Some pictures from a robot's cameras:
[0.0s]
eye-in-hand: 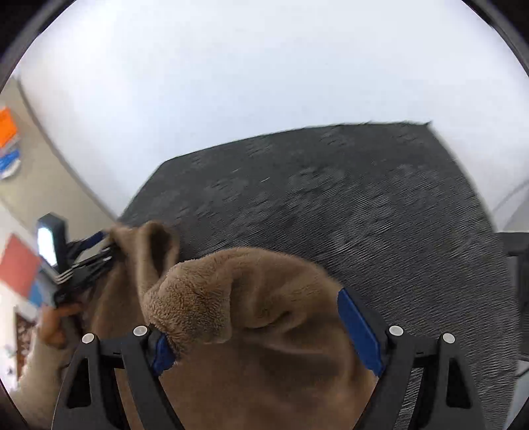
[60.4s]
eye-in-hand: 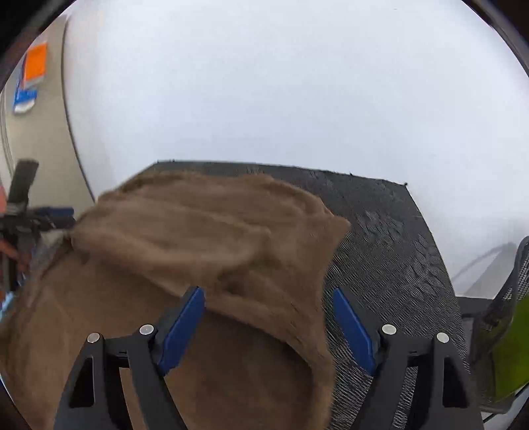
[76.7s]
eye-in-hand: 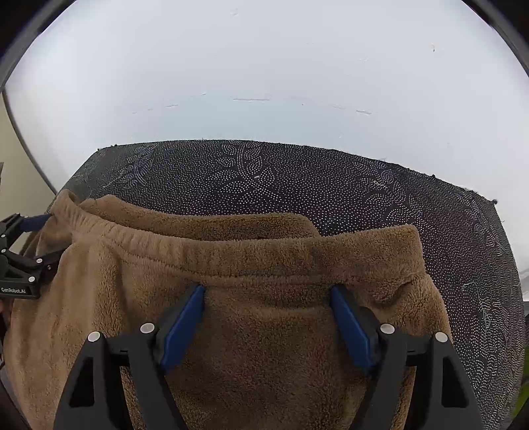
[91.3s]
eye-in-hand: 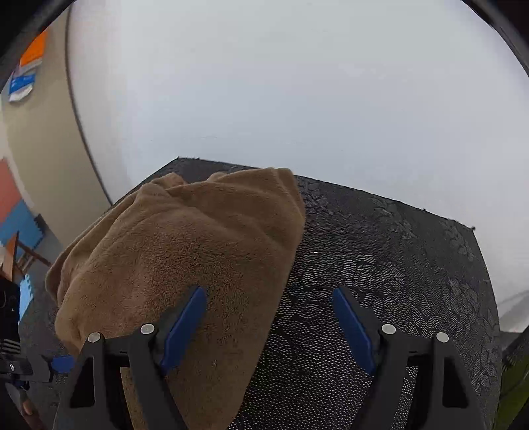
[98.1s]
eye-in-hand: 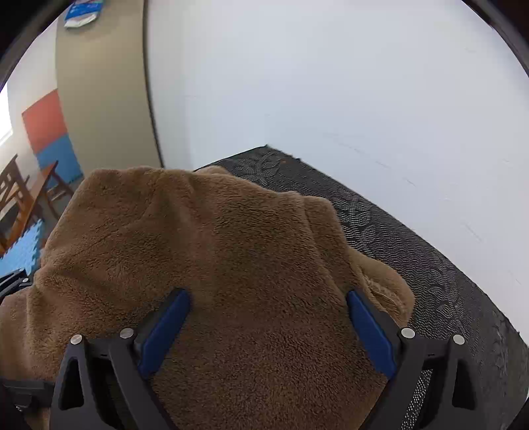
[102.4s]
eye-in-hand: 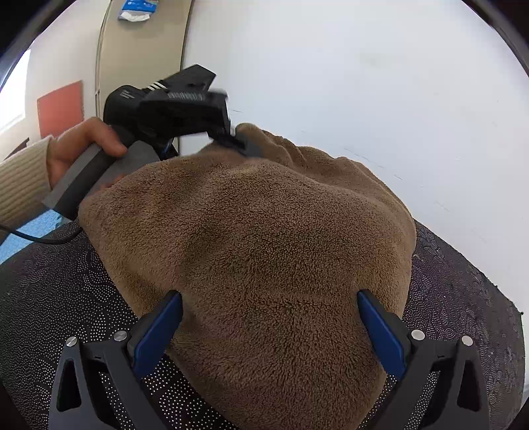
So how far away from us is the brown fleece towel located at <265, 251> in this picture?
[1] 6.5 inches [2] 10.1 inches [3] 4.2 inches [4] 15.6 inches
[3]

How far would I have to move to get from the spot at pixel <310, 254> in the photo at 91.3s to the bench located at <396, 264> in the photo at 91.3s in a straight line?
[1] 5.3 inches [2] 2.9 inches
[1]

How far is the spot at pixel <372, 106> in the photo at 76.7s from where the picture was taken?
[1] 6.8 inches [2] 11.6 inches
[1]

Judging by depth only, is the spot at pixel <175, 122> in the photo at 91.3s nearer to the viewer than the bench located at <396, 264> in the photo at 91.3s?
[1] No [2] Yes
[1]

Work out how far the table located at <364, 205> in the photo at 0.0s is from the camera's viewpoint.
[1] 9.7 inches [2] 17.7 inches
[1]

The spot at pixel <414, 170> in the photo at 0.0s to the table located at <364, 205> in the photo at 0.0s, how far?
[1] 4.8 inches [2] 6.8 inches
[1]

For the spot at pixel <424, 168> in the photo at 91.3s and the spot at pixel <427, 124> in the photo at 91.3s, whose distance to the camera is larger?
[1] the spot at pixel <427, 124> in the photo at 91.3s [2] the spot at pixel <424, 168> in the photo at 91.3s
[2]

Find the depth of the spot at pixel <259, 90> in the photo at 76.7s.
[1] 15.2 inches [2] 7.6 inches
[2]

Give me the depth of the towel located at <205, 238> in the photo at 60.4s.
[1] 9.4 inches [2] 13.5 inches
[1]

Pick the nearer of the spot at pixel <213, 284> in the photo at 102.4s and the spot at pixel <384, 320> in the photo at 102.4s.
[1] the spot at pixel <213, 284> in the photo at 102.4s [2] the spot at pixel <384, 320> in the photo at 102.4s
[2]

